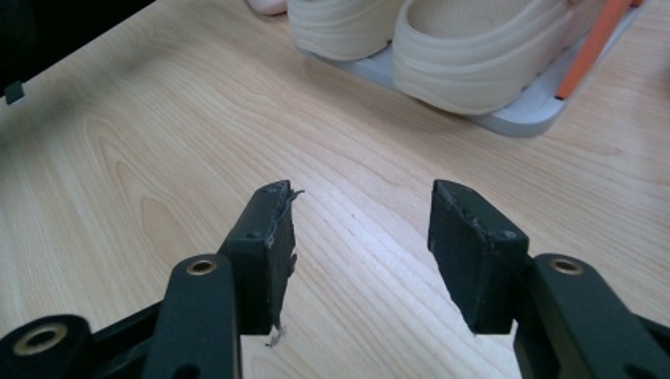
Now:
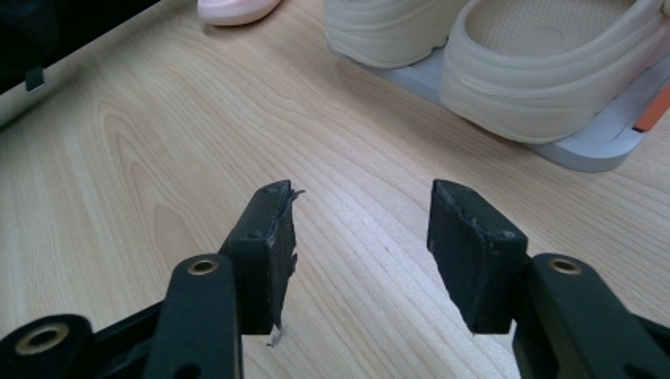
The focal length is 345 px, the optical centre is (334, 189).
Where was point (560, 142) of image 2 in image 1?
[496, 113]
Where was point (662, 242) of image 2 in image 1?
[581, 188]
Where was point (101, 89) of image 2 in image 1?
[82, 98]
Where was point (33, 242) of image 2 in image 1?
[25, 241]
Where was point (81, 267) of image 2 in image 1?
[73, 259]
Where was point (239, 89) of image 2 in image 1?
[215, 89]
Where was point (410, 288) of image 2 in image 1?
[374, 246]
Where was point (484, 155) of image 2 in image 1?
[435, 130]
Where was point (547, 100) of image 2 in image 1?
[478, 74]
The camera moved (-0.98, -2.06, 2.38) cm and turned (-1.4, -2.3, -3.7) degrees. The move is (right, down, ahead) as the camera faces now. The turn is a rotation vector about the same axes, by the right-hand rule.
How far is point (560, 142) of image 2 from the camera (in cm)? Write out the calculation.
Same point in image 1: (496, 113)
Lens distortion: small
With the camera's turn undone = (496, 113) rotated by (1.4, 2.3, 3.7) degrees = (519, 114)
Parallax in x = 519 − 560 = -41 px
Pixels from centre = 519 − 334 = 185 px
Depth = (focal length × move right − pixels from centre × move ahead) ÷ parallax = (345 × (-0.98) − 185 × 2.38) ÷ (-41) = (-338.1 − 440.3) ÷ (-41) = -778.4 ÷ (-41) = 19.0 cm
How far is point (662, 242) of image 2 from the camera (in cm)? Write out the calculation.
Same point in image 1: (581, 188)
Lens distortion: small
With the camera's turn undone = (581, 188) rotated by (1.4, 2.3, 3.7) degrees = (602, 196)
Parallax in x = 602 − 662 = -60 px
Pixels from centre = 602 − 334 = 268 px
Depth = (focal length × move right − pixels from centre × move ahead) ÷ parallax = (345 × (-0.98) − 268 × 2.38) ÷ (-60) = (-338.1 − 637.84) ÷ (-60) = -975.94 ÷ (-60) = 16.3 cm
